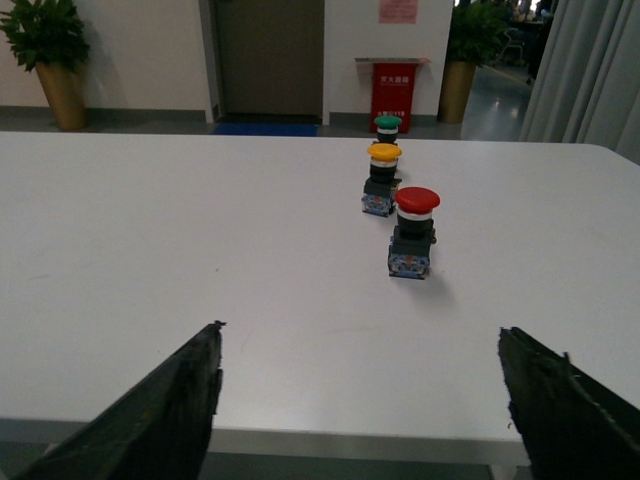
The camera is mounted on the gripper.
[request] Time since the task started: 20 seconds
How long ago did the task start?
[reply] 20 seconds ago
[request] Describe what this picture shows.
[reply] Three push buttons with red, yellow and green caps stand on a white table, with dark gripper fingers in the foreground and a door, potted plants and a red box in the background.
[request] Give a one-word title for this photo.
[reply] Buttons
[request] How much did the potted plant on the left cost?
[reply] The photo doesn't show what the plant cost, so I can't tell.
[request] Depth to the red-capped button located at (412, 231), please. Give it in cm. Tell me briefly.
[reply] Around 34.0 cm.
